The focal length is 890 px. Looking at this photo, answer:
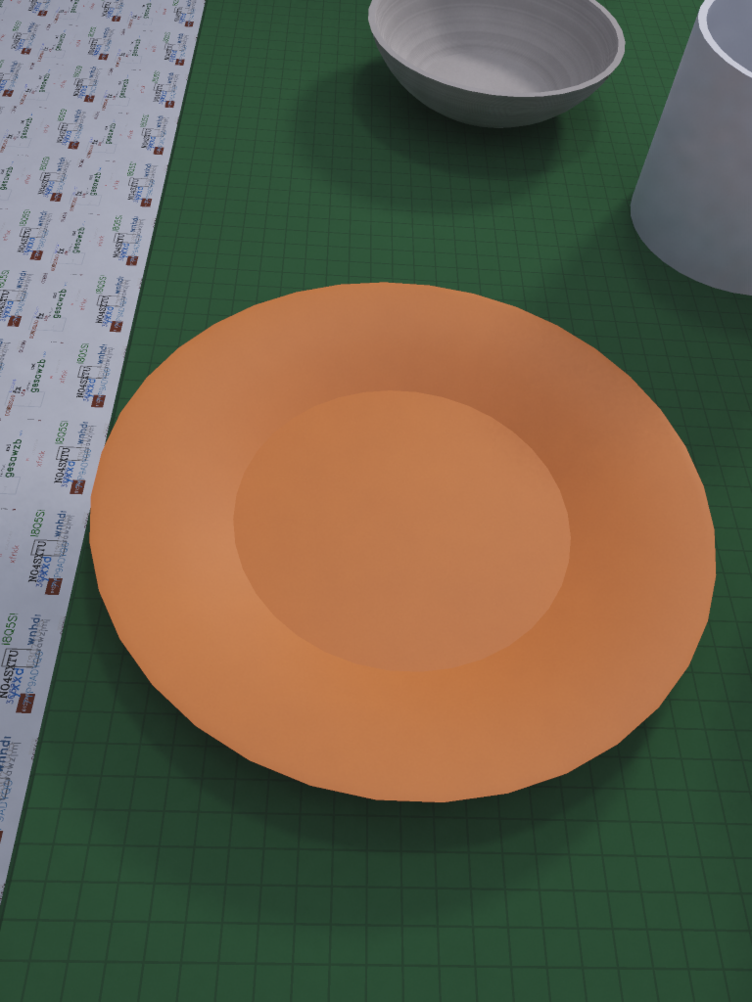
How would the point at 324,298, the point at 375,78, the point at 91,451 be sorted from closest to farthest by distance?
the point at 324,298 → the point at 375,78 → the point at 91,451

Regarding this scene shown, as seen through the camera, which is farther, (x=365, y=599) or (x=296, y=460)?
(x=296, y=460)

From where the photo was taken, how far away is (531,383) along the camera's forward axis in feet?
1.015

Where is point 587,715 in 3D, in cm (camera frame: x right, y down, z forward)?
(5.6, 5.6, 23.5)

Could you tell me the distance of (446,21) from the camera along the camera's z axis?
44.4cm

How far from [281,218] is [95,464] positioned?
3.314ft

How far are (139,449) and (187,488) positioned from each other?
0.75 inches

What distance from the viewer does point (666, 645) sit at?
248 millimetres

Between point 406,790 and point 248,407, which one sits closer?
point 406,790

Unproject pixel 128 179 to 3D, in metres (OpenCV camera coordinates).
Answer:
(-0.468, -0.609, 1.695)

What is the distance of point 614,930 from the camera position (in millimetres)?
219

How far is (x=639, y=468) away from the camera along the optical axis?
0.288 meters

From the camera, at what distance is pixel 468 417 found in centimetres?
30.7

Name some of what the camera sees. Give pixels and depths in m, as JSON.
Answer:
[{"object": "plate", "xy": [402, 542], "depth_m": 0.276}]

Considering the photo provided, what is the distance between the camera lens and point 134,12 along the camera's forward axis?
2.050 meters

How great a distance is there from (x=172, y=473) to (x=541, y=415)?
4.89 inches

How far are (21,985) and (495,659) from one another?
0.141 metres

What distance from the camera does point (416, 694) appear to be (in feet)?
0.798
